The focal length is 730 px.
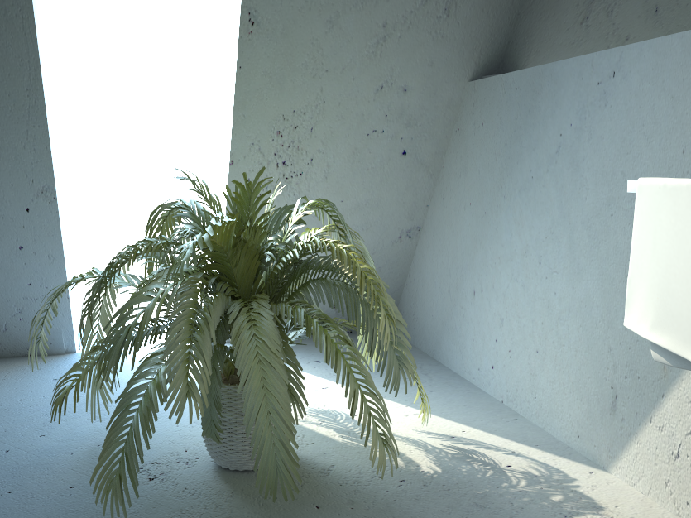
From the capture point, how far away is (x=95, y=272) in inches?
87.4

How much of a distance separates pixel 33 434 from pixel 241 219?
1.10m

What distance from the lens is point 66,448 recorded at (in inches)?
92.8

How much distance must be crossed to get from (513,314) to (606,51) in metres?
0.99

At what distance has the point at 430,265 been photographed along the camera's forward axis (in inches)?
134

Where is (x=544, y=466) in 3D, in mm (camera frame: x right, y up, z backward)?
(599, -622, -2206)

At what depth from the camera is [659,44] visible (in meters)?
1.87

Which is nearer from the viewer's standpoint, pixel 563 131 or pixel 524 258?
pixel 563 131

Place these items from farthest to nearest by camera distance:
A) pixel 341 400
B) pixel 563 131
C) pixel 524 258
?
pixel 341 400 → pixel 524 258 → pixel 563 131

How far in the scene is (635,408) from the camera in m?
2.03

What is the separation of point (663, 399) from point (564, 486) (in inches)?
14.8

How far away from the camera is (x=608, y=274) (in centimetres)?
212

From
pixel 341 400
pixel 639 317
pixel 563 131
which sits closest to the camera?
pixel 639 317

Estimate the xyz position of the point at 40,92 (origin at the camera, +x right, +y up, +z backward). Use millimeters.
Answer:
(-1067, 583, -2565)

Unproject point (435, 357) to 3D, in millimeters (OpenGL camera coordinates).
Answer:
(416, -456, -3389)

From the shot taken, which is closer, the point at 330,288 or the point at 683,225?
the point at 683,225

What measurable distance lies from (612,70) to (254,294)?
1.21 metres

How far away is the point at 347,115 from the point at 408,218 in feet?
2.24

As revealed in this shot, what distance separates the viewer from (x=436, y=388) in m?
2.96

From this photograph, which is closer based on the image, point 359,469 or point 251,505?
point 251,505

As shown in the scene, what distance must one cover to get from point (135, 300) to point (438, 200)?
1.73 m

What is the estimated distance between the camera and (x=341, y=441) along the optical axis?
241 cm

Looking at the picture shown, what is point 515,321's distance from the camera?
2656 mm
